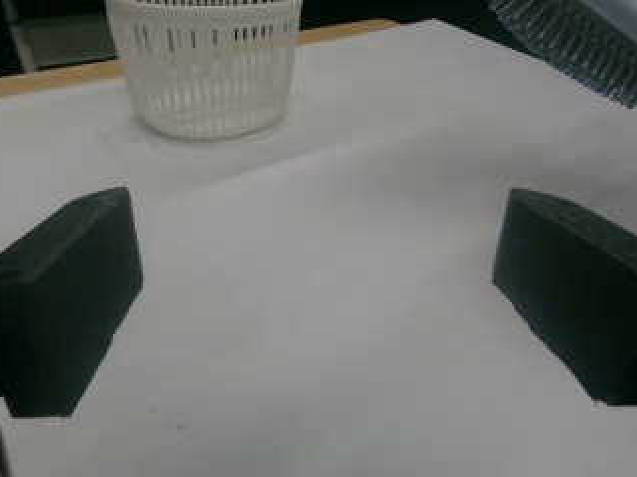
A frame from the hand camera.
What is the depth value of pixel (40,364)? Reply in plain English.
Somewhere near 6.4 centimeters.
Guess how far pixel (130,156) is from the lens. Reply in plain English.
Around 30.3 centimeters.
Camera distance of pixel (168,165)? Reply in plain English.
29.8 centimeters or so.
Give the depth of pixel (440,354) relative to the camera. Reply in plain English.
Somewhere near 20.7 centimeters.
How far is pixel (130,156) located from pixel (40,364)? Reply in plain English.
26.8 centimeters
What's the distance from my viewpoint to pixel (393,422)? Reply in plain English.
17.8 centimeters from the camera.
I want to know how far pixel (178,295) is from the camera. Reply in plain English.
About 21.3 centimeters.
